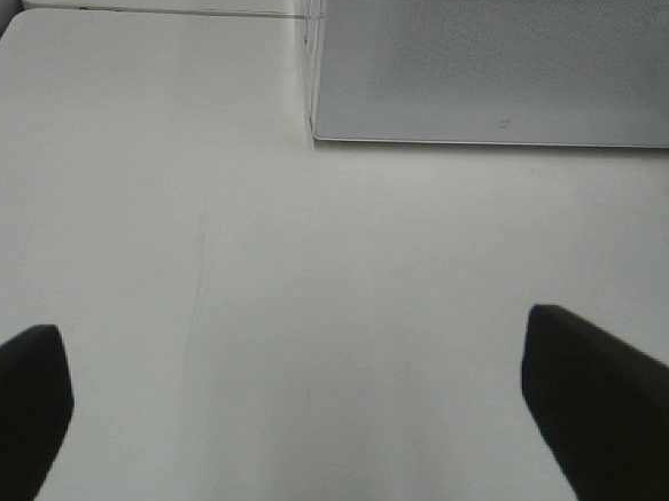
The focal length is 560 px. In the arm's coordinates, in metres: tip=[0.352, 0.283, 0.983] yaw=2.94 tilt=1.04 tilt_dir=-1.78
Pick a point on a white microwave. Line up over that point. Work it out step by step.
White microwave: at (516, 55)
Spot straight below the gripper: below the picture
Error right in the picture ≈ 0.182 m
Error up in the picture ≈ 0.339 m
Picture right, in the arm's axes = (cos(yaw), sin(yaw)) = (cos(2.94), sin(2.94)) = (-0.980, 0.200)
Picture up, in the arm's axes = (-sin(yaw), cos(yaw)) = (-0.200, -0.980)
Move = error right × picture right + error up × picture up = 0.182 × (-0.980, 0.200) + 0.339 × (-0.200, -0.980) = (-0.246, -0.296) m
Target = tip + move = (0.352, 0.283) + (-0.246, -0.296) = (0.106, -0.013) m
Distance to move = √((-0.246)² + (-0.296)²) = 0.385 m
Lined up already (within 0.02 m)? 0.385 ≥ 0.02, so no
